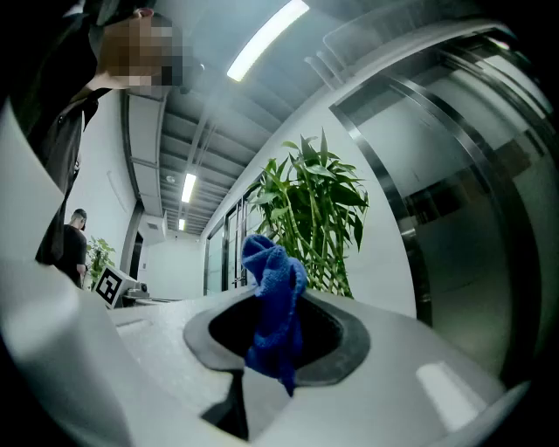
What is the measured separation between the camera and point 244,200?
2360 millimetres

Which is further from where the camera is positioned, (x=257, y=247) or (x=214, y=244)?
(x=214, y=244)

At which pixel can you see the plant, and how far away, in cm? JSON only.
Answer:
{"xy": [314, 218], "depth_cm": 52.0}

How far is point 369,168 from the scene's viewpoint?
778mm

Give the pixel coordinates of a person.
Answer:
(75, 244)

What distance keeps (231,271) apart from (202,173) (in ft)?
7.481

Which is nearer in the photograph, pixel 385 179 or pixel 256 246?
pixel 256 246

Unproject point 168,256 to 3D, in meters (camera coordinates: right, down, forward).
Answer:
(-4.350, 1.371, 4.094)

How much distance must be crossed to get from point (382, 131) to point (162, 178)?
4166 mm

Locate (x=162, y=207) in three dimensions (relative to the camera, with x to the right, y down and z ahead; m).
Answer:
(-3.897, -0.452, 3.455)

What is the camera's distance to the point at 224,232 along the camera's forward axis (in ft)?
9.348

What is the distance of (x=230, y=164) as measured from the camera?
2.631 m

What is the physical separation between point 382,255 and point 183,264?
597.2 centimetres

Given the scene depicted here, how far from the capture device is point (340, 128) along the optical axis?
1021 millimetres

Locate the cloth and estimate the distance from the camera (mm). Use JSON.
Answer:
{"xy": [274, 306], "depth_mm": 78}

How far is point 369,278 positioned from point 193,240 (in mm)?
6088

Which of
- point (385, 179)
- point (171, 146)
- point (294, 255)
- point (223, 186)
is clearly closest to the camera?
point (294, 255)

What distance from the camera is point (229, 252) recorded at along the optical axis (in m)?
2.580

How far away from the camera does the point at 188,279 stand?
4.242 m

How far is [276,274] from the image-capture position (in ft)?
0.272
